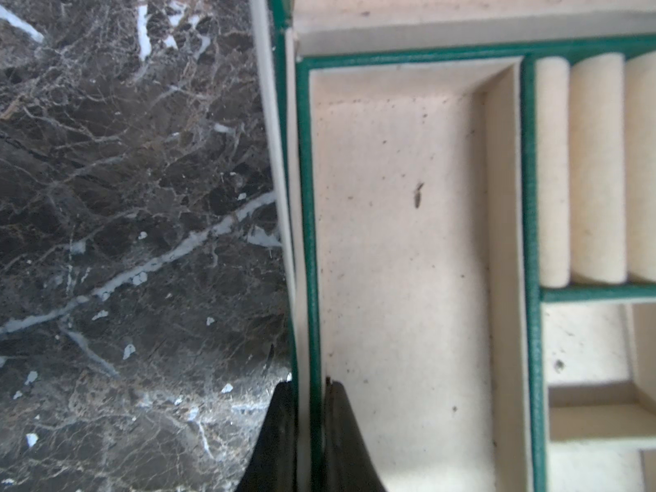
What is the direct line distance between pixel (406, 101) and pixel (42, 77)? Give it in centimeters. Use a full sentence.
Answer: distance from pixel (406, 101) to pixel (42, 77) is roughly 18.2 cm
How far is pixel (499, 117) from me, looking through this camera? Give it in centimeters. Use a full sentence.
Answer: The range from the camera to pixel (499, 117) is 9.6 cm.
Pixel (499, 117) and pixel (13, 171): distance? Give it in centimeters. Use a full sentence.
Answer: The distance of pixel (499, 117) from pixel (13, 171) is about 22.5 cm.
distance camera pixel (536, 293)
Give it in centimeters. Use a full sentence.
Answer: The range from the camera to pixel (536, 293) is 9.2 cm.
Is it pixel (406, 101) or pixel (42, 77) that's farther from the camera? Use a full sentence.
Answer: Between pixel (406, 101) and pixel (42, 77), the object deeper in the scene is pixel (42, 77).
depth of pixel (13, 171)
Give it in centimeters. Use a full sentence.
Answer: Relative to the camera, pixel (13, 171) sits at a depth of 13.2 cm.
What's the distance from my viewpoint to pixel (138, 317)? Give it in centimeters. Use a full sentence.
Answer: Relative to the camera, pixel (138, 317) sits at a depth of 13.8 cm.
